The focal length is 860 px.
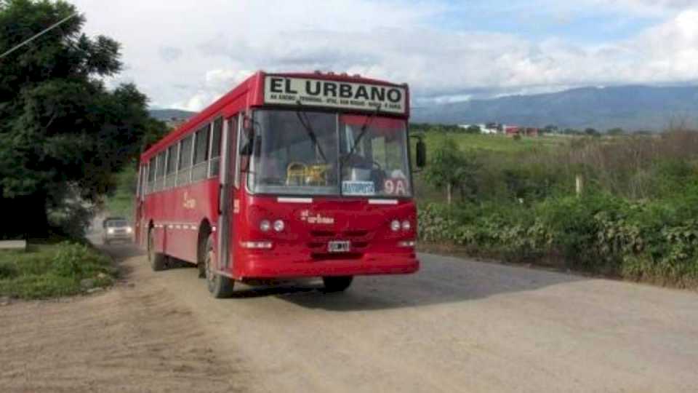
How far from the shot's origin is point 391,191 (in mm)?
11648

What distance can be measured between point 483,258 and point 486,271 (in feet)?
16.8

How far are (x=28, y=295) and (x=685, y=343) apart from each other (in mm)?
10948

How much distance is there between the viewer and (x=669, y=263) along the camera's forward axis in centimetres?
1482

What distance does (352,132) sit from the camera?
11523 mm

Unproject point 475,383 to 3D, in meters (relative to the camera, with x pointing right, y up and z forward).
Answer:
(1.08, -1.60, 7.36)

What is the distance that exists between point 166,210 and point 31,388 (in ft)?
36.2

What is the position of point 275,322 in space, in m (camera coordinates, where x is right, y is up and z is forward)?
(-0.92, -1.58, 10.84)

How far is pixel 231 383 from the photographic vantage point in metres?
7.70

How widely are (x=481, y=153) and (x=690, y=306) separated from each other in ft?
93.0

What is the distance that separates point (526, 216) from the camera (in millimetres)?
20734

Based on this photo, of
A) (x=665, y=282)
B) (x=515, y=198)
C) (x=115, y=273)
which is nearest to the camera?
(x=665, y=282)

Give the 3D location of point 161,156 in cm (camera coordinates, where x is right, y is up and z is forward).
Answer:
(-434, 91, 1994)

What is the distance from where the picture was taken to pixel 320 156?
11.3 m

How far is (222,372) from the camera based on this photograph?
26.6 ft

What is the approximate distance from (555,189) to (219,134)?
1387 centimetres

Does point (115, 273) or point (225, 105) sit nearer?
point (225, 105)

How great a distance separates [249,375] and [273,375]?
0.22 m

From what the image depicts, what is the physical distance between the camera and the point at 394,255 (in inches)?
456

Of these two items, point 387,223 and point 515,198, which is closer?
point 387,223

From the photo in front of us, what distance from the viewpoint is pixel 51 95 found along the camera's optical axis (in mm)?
27453

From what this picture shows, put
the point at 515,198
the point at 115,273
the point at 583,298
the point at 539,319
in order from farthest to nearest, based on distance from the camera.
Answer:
the point at 515,198, the point at 115,273, the point at 583,298, the point at 539,319

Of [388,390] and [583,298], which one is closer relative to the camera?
[388,390]
